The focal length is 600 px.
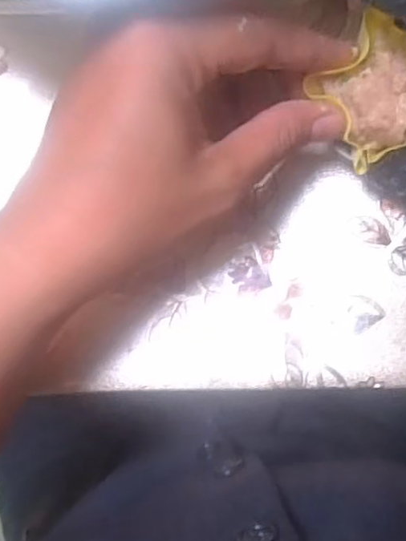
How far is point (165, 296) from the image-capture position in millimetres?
296

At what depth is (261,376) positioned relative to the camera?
0.289 m

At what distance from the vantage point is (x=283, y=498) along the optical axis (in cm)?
20.9

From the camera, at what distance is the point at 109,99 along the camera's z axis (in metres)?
0.205

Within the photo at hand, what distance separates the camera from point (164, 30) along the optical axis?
0.666 feet

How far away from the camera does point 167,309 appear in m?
0.296

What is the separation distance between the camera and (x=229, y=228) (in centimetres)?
29.2

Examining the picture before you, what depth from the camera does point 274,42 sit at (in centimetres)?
22.5

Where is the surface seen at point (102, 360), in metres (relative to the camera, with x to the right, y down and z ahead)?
(-0.049, 0.046, 0.297)

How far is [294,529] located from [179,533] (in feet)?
0.133

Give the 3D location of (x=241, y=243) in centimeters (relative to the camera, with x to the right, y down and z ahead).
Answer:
(2.0, -1.1, 29.0)

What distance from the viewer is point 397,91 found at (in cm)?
24.0

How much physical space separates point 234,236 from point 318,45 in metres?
0.091

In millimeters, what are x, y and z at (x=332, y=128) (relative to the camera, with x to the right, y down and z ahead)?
(53, -55, 248)

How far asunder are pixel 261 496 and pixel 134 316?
0.389 ft
